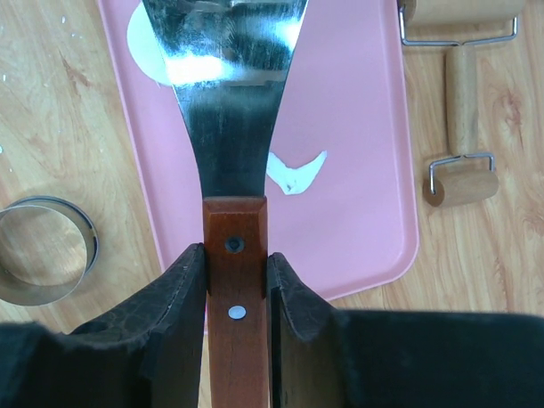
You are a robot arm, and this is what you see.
Q: Going sideways from the right border of the picture to the metal spatula at <226, 39>, would the path cross the handle at <459, 57>'s horizontal position?
1: yes 2: no
A: 1: yes
Q: If the two objects were slid sideways until they lined up along the camera's line of sight, which would block the other from view, the metal spatula at <226, 39> or the handle at <459, 57>?
1: the handle 2: the metal spatula
A: 2: the metal spatula
Q: Suppose someone rolled the handle at <459, 57> directly at the metal spatula at <226, 39>. Would it head toward the left or right of the photo?
1: left 2: right
A: 1: left
